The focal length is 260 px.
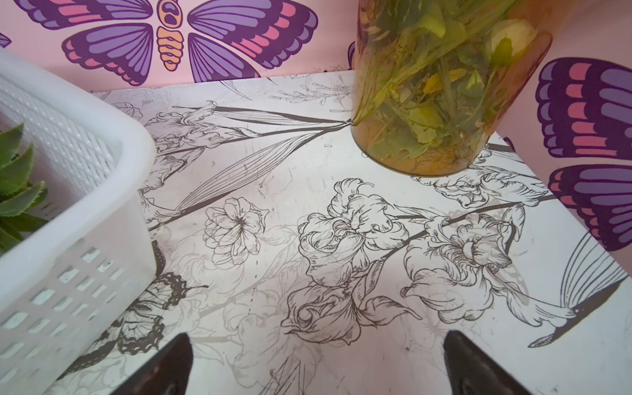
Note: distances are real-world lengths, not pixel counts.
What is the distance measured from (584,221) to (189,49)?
1.666 ft

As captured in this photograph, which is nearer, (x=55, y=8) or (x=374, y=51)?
(x=374, y=51)

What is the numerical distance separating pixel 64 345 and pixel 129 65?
36.9 cm

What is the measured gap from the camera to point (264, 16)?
0.363 metres

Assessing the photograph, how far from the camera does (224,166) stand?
264mm

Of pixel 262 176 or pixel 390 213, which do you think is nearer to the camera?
pixel 390 213

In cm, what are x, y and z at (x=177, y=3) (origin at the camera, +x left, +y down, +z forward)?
(18.0, -23.4, 33.9)

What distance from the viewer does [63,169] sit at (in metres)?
0.200

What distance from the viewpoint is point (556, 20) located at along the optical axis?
0.174 meters

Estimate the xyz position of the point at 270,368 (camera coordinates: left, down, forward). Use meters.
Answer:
(0.028, 0.098, 0.158)

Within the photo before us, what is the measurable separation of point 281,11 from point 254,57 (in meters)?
0.071

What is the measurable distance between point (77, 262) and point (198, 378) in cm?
9.0

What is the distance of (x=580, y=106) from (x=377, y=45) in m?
0.202

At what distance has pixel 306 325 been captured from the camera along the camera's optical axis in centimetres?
17.3

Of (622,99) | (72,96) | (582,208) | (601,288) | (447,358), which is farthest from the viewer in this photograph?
(582,208)

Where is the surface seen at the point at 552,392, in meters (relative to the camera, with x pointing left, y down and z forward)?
(-0.140, 0.107, 0.150)

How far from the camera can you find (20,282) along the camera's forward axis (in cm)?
8.6

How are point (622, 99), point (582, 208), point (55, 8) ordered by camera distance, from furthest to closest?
point (55, 8) > point (582, 208) > point (622, 99)

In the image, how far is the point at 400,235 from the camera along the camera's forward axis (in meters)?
0.216

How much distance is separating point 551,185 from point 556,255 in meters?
0.104

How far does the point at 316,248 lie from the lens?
208mm

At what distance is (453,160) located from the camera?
25.1cm

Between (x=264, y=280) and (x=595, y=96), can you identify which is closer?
(x=264, y=280)
